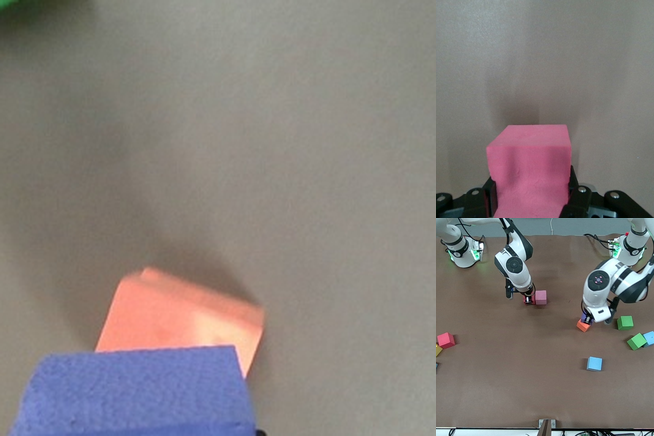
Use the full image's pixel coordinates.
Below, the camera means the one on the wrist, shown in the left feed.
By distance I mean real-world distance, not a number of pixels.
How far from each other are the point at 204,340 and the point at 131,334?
3.0 centimetres

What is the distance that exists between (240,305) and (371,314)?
64 mm

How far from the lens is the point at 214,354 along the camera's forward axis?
0.167 metres

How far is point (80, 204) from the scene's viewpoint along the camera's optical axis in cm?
30.7

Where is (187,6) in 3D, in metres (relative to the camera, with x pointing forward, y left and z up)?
(0.303, 0.015, 0.102)

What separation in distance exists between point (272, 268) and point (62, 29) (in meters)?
0.159

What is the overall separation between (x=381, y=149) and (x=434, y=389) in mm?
118

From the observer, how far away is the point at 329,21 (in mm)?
299

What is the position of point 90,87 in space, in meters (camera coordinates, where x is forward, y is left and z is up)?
(0.306, 0.064, 0.065)

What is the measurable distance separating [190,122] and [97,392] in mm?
182

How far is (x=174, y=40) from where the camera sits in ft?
0.996

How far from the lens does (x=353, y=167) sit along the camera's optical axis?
0.299 metres

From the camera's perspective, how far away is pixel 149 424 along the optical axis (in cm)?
13.3

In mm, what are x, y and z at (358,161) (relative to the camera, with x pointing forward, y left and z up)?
(299, -66, 26)

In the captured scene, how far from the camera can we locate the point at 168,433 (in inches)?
5.18

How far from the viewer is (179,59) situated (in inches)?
11.96

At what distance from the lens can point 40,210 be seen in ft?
1.013

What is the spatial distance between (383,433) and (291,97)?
0.557 feet
